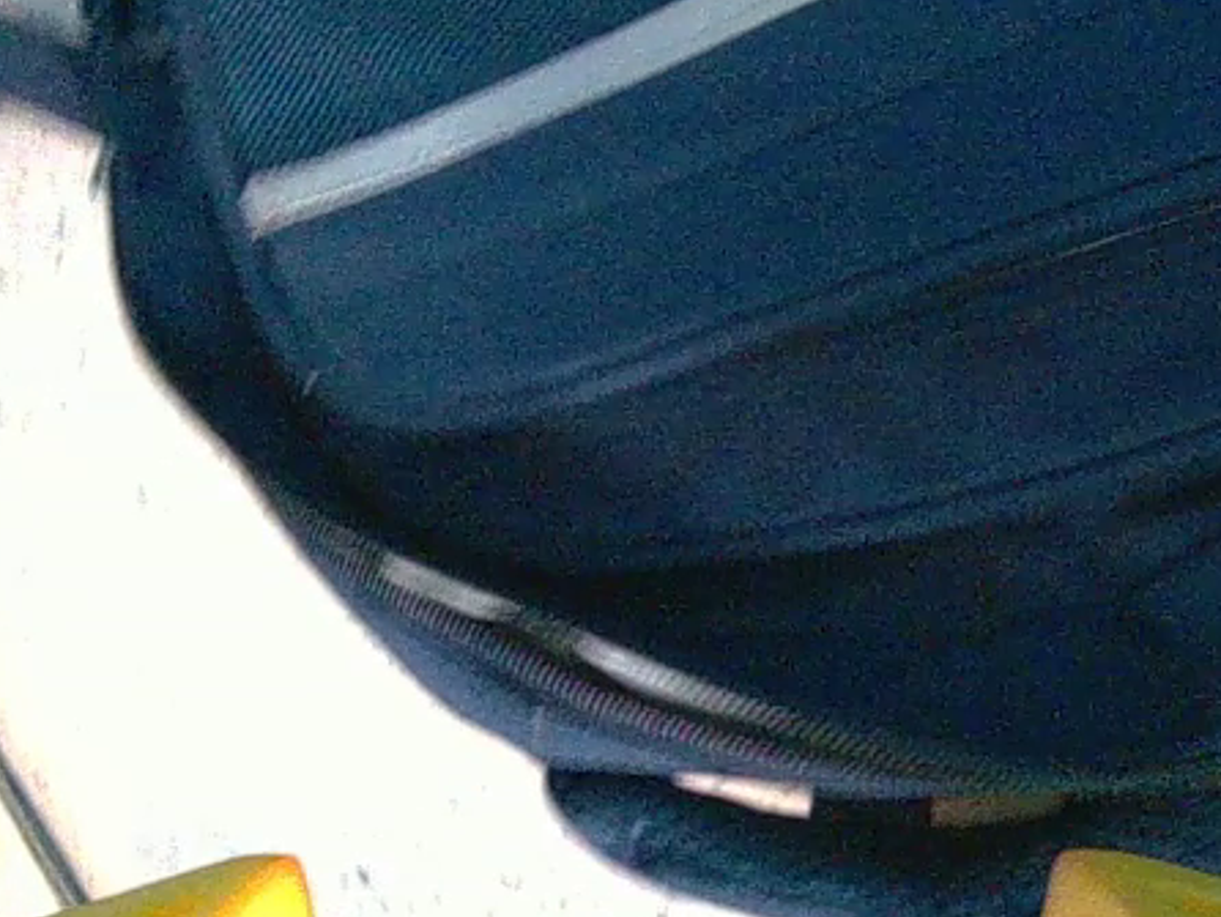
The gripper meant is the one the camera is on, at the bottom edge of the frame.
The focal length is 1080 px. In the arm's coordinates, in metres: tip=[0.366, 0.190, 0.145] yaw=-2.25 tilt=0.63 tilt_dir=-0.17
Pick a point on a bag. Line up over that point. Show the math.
Bag: pixel (877, 255)
Going straight down, the gripper lands at: (833, 783)
Offset right in the image ≈ 0.010 m
Offset up in the image ≈ 0.076 m
Image right, in the arm's axes = (cos(yaw), sin(yaw)) = (cos(-2.25), sin(-2.25)) = (-0.628, -0.778)
Image up, in the arm's axes = (-sin(yaw), cos(yaw)) = (0.778, -0.628)
Move = offset right × image right + offset up × image up = 0.010 × (-0.628, -0.778) + 0.076 × (0.778, -0.628) = (0.053, -0.056) m
Target = tip + move = (0.366, 0.190) + (0.053, -0.056) = (0.419, 0.134) m
Distance to move = √(0.053² + (-0.056)²) = 0.077 m
Lined up before moving (within 0.02 m)? 0.077 ≥ 0.02, so no
